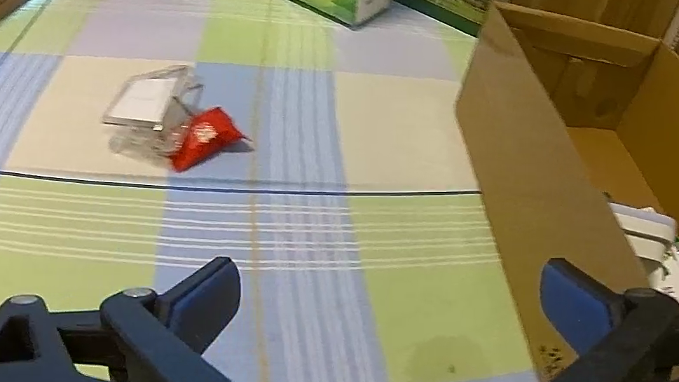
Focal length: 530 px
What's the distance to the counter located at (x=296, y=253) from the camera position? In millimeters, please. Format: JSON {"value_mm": 363}
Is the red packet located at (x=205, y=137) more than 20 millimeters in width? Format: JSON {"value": true}
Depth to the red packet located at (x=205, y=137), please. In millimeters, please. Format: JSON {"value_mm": 400}
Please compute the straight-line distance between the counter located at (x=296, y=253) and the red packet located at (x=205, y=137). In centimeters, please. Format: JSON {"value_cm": 12.2}
